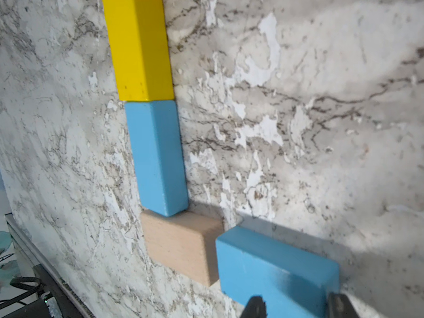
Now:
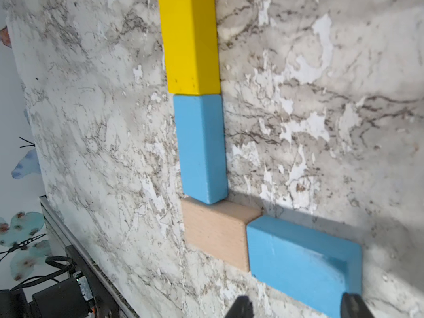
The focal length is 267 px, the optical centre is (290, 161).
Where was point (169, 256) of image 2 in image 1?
[136, 272]
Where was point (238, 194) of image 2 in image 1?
[199, 204]
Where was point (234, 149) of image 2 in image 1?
[192, 157]
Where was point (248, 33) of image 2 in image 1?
[197, 35]
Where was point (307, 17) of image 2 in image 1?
[253, 17]
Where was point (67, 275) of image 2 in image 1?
[35, 296]
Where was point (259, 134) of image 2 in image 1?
[215, 141]
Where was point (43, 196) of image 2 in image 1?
[9, 214]
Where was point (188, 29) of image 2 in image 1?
[133, 32]
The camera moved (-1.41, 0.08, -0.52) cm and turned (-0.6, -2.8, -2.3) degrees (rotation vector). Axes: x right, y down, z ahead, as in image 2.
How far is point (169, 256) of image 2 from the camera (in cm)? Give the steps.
Match in image 1: (136, 272)
Lens distortion: small, but non-square pixels can throw off triangulation
Depth by eye ~ 23.9 cm
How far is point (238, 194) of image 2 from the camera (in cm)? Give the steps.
Match in image 1: (199, 204)
Lens distortion: small
With the camera's turn undone = (199, 204) rotated by (0.6, 2.8, 2.3) degrees = (212, 197)
Parallax in x = 212 - 238 = -26 px
Pixels from centre = 212 - 290 = -78 px
Depth = (focal length * move right - pixels from centre * move ahead) / parallax = (267 * (-1.41) - (-78) * (-0.52)) / (-26) = (-376.47 - 40.56) / (-26) = -417.03 / (-26) = 16.0 cm
